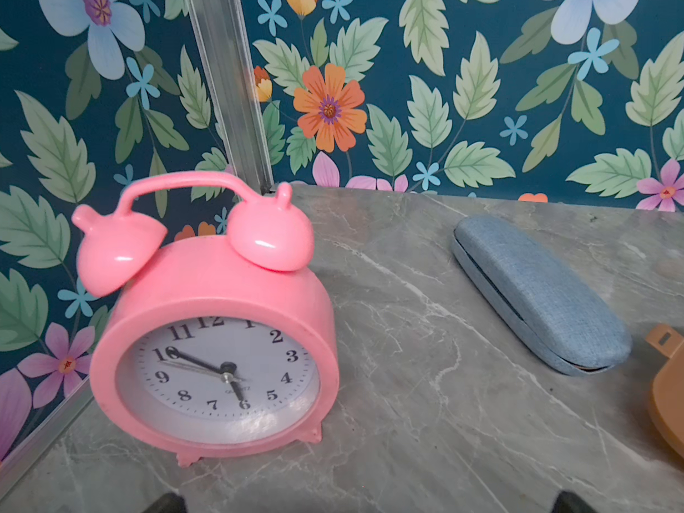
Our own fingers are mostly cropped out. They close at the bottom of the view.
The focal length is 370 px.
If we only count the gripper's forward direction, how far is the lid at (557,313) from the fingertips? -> 15 centimetres
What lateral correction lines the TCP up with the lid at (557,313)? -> 12 centimetres to the right
